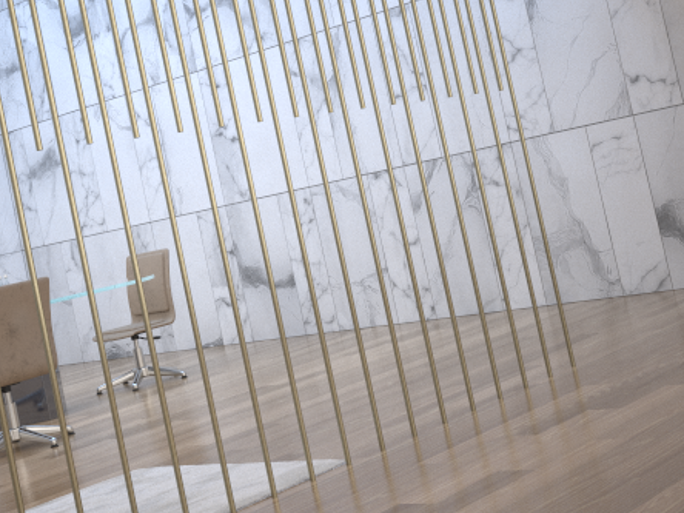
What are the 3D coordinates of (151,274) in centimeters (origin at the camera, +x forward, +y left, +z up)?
(976, 136, -14)

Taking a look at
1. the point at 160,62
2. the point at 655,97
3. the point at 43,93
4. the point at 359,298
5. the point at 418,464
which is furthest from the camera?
the point at 43,93

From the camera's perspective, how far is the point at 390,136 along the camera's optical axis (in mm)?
11131

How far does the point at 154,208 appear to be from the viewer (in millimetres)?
12902

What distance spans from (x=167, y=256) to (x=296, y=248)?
5.22 feet

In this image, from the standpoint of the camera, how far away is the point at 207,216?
492 inches

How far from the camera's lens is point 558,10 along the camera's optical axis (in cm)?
1006

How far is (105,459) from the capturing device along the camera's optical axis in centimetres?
719

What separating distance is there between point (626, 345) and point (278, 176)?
486 centimetres

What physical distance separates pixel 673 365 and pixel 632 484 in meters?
2.24

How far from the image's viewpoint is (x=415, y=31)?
1082 cm

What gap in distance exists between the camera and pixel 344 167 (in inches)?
451

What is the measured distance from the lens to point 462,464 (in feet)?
17.7

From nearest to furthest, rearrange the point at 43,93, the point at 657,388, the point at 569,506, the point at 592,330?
the point at 569,506 < the point at 657,388 < the point at 592,330 < the point at 43,93

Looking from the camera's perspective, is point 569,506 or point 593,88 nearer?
point 569,506

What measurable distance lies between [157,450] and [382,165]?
15.1 feet

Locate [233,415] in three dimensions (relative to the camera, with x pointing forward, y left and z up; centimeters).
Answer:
(793, 63, -91)

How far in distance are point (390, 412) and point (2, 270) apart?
7.98m

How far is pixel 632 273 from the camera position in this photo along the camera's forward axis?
10.1m

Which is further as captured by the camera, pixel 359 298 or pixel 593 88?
pixel 359 298

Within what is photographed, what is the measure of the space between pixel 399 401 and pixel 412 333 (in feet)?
10.5

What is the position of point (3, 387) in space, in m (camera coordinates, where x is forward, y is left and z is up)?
(8.17, 2.04, -0.80)

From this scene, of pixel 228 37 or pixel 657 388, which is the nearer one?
pixel 657 388
